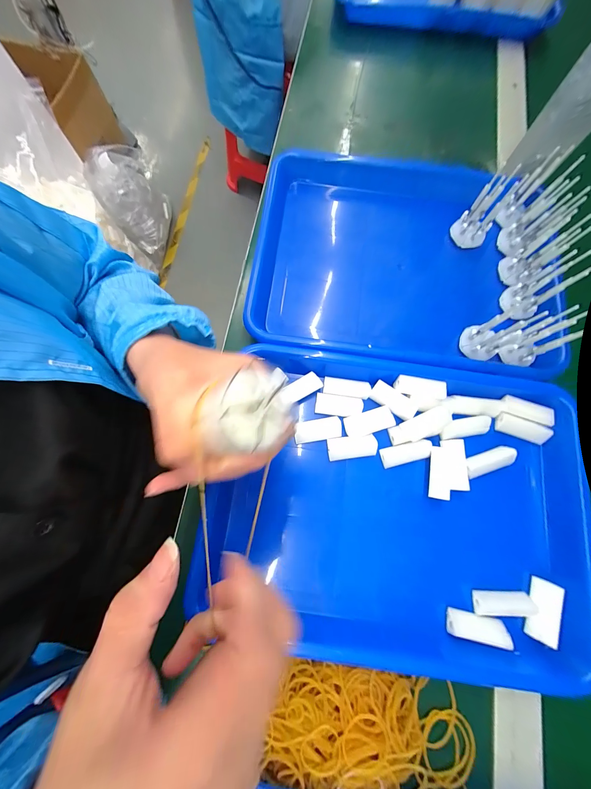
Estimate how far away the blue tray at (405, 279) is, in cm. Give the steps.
Opposite edges: (243, 303), (569, 350)
Physical size: about 37.1 cm
Size in the image = sqrt((569 - 243)^2 + (350 - 303)^2) = 329 px
Focal length: about 270 px
Depth = focal length * physical size / size in the image = 270 * 37.1 / 329 = 30.4 cm
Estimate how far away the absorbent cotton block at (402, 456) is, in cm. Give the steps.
Opposite edges: (381, 459), (432, 446)
Physical size: about 5.0 cm
Size in the image = sqrt((432 - 381)^2 + (459 - 446)^2) = 53 px
Depth = focal length * physical size / size in the image = 270 * 5.0 / 53 = 25.5 cm
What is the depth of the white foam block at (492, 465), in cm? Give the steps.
Opposite edges: (467, 470), (517, 452)
Physical size: about 5.0 cm
Size in the image = sqrt((517 - 467)^2 + (470 - 452)^2) = 53 px
Depth = focal length * physical size / size in the image = 270 * 5.0 / 53 = 25.5 cm
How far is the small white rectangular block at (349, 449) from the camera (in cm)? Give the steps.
Opposite edges: (327, 450), (377, 443)
Physical size: about 4.9 cm
Size in the image = sqrt((377 - 327)^2 + (450 - 443)^2) = 50 px
Depth = focal length * physical size / size in the image = 270 * 4.9 / 50 = 26.5 cm
